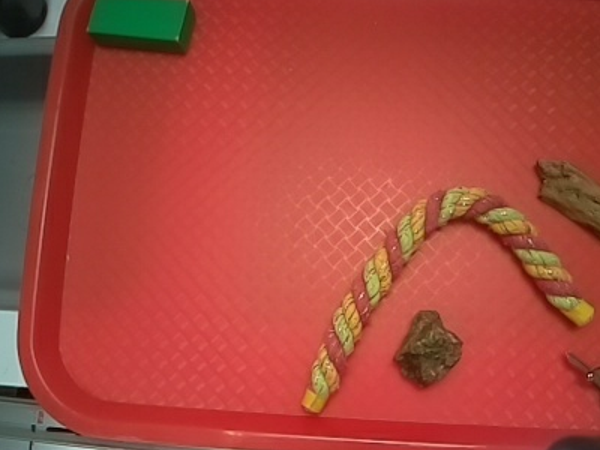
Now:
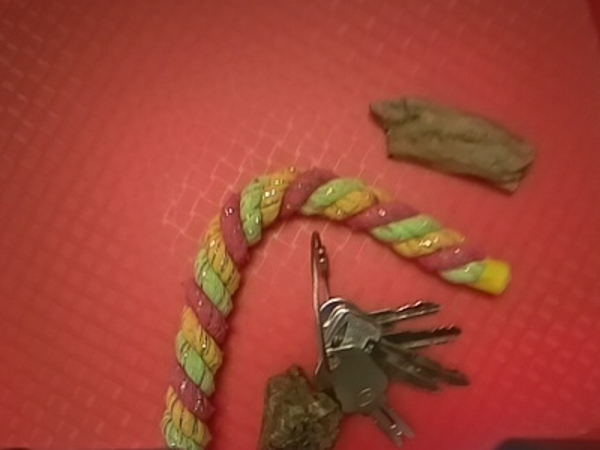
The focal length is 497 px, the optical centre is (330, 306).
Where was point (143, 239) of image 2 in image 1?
[361, 196]
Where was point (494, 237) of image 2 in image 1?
[592, 273]
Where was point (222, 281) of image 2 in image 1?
[413, 239]
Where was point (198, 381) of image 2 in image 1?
[372, 296]
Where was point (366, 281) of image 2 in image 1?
[499, 272]
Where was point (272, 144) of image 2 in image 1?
[465, 165]
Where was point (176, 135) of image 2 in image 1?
[405, 139]
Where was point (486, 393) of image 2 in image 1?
[556, 376]
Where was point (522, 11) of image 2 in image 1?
out of view
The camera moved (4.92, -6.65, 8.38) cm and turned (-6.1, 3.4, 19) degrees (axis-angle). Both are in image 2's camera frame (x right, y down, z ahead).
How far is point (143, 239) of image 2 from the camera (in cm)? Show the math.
In image 1: (361, 196)
Lens distortion: small
Without the rotation = (361, 196) rotated by (6.1, -3.4, -19) degrees = (285, 140)
Parallax in x = 285 − 143 = 142 px
Pixels from centre = 285 − 330 = -45 px
Depth = (focal length × move right − pixels from centre × move ahead) / parallax = (497 × 4.92 − (-45) × 8.38) / 142 = (2445.24 − (-377.1)) / 142 = 2822.34 / 142 = 19.9 cm
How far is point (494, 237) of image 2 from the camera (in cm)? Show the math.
In image 1: (592, 273)
Lens distortion: small
Without the rotation = (592, 273) rotated by (6.1, -3.4, -19) degrees = (528, 143)
Parallax in y = 143 − 237 = -94 px
Pixels from centre = 143 − 306 = -163 px
Depth = (focal length × move down − pixels from centre × move ahead) / parallax = (497 × (-6.65) − (-163) × 8.38) / (-94) = (-3305.05 − (-1365.94)) / (-94) = -1939.11 / (-94) = 20.6 cm
